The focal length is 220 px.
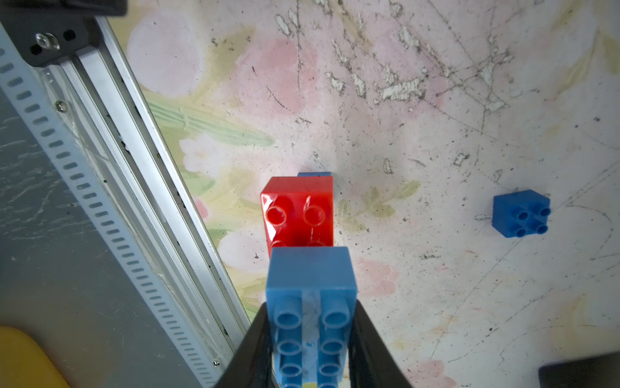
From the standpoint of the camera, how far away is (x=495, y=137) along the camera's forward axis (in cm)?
18.5

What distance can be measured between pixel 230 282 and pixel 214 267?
27mm

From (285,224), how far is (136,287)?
1.010ft

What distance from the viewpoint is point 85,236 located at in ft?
0.854

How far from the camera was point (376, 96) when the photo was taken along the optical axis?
0.181 m

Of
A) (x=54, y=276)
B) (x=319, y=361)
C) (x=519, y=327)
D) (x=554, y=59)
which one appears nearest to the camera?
(x=319, y=361)

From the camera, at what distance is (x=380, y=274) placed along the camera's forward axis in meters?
0.250

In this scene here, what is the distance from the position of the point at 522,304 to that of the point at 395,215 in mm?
188

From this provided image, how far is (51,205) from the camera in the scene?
0.246 metres

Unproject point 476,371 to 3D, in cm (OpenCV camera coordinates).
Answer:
(23.3, 23.3, 29.8)

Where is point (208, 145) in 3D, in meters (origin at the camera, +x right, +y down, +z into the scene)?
(-0.095, -0.040, 0.210)

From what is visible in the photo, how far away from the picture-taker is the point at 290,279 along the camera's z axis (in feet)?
0.255

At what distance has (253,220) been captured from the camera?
23.7 cm

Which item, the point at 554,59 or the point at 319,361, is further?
the point at 554,59

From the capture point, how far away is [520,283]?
238mm

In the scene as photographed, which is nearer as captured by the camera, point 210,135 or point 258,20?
point 258,20

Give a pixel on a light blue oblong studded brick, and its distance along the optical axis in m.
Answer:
(310,269), 0.082 m

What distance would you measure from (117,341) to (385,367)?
1.482 ft
